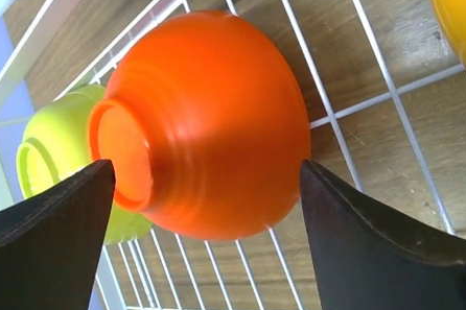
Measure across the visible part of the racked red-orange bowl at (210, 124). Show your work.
Real size ~ 9.5 cm
Edges: (159, 227), (255, 29)
Size in the image = sqrt((255 - 159)**2 + (227 - 29)**2) = 220 px
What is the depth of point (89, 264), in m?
0.124
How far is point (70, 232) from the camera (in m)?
0.109
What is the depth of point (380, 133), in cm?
19.7
